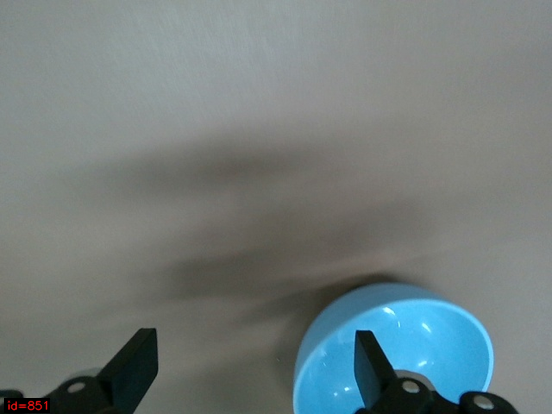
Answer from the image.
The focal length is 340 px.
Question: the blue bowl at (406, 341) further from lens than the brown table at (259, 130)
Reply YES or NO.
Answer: YES.

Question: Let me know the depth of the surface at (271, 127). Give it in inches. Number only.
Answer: 8.1

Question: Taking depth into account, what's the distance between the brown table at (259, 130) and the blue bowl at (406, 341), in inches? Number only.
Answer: 7.6

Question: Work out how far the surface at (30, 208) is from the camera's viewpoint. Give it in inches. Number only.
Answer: 8.0

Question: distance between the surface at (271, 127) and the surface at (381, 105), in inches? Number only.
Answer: 2.8

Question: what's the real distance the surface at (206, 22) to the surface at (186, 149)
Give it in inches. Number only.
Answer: 2.8

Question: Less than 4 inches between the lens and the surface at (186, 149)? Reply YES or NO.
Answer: NO.

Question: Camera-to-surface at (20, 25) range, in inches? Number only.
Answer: 6.8

